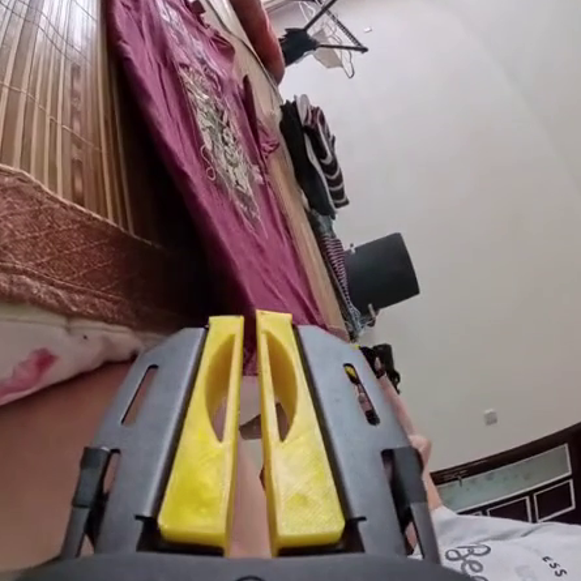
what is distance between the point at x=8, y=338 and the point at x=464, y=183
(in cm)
378.9

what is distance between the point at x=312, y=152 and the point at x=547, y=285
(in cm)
285.6

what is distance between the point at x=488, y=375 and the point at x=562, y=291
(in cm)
103.0

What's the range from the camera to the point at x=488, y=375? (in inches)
114.8

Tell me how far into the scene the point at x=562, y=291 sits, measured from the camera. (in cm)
285.9

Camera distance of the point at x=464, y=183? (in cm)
330.8

